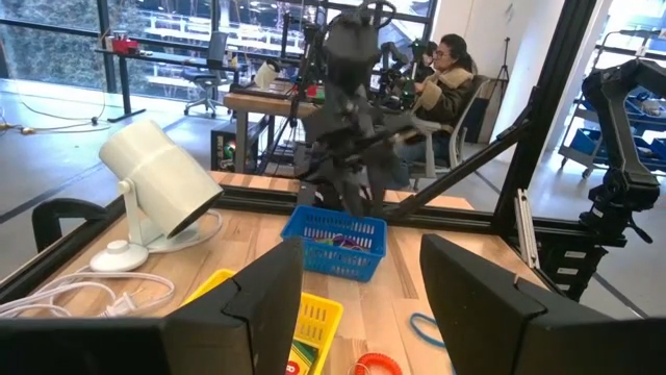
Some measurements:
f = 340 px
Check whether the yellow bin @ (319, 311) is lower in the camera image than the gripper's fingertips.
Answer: Yes
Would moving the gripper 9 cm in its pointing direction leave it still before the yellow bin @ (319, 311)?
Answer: Yes
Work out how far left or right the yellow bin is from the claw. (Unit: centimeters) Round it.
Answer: Left: 3 cm
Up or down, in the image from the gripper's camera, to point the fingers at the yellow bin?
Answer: Down
